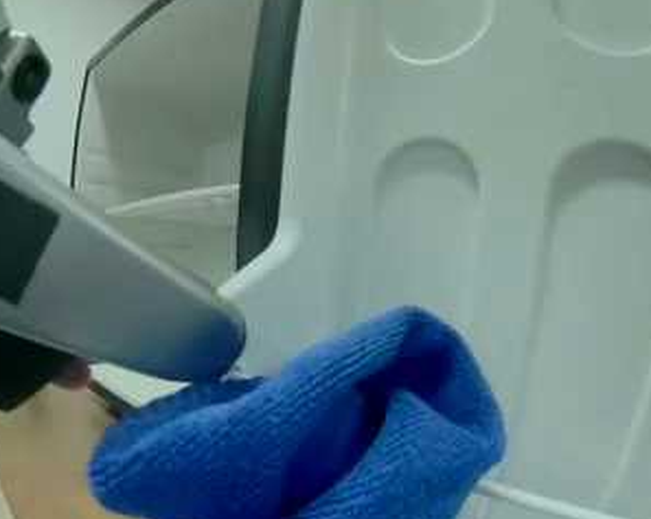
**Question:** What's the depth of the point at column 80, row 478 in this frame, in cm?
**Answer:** The camera is 24.8 centimetres from the point at column 80, row 478.

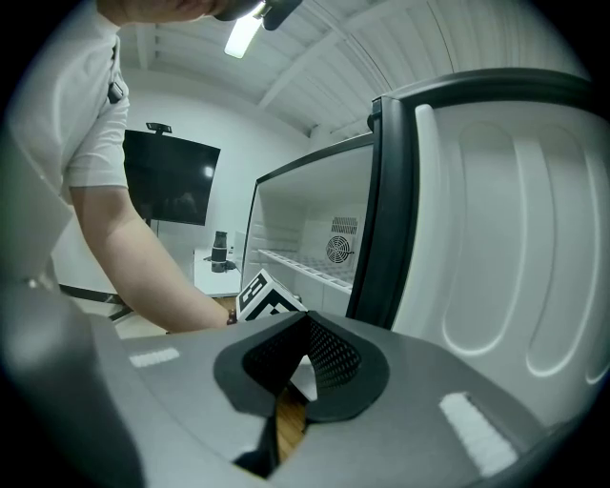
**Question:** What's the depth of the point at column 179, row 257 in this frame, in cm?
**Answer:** The camera is 123.7 centimetres from the point at column 179, row 257.

